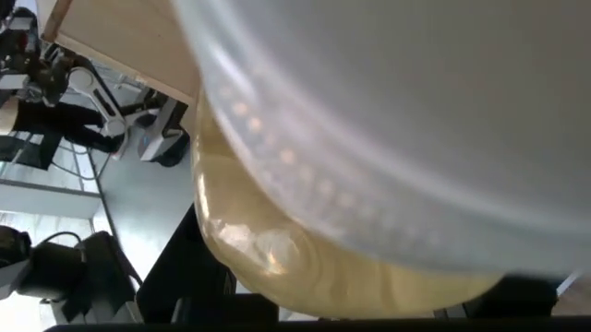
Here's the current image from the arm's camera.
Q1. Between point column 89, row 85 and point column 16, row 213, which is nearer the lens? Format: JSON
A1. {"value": "point column 89, row 85"}

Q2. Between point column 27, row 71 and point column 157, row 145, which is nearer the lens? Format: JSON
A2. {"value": "point column 27, row 71"}

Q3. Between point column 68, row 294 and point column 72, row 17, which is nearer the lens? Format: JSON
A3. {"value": "point column 68, row 294"}

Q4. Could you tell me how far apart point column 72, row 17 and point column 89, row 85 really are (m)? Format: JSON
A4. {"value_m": 1.42}

